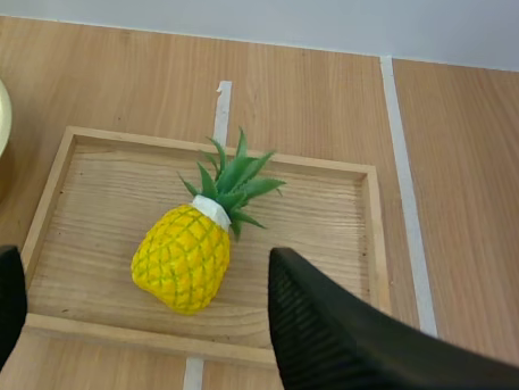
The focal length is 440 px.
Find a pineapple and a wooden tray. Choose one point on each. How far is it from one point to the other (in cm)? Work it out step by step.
Pineapple: pixel (182, 259), depth ≈ 27.2 cm
Wooden tray: pixel (114, 182), depth ≈ 36.2 cm
Gap in the image plane ≈ 7.1 cm
Depth gap = 36.2 − 27.2 = 9.0 cm
Straight-line distance = √(gap in the image plane² + depth gap²) = √(7.1² + 9.0²) = 11.5 cm
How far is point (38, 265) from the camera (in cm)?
32.4
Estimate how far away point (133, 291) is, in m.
0.316
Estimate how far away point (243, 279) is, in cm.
32.3
